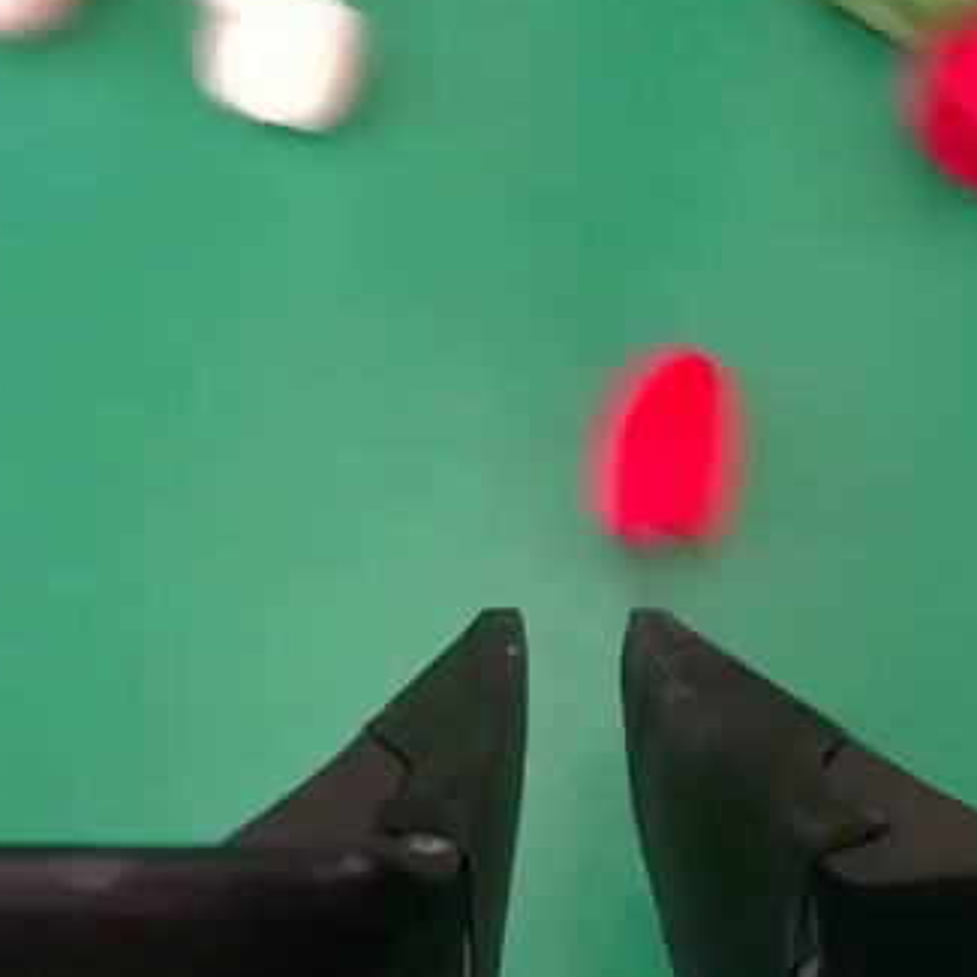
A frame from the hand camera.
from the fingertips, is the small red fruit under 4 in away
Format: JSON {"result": true}
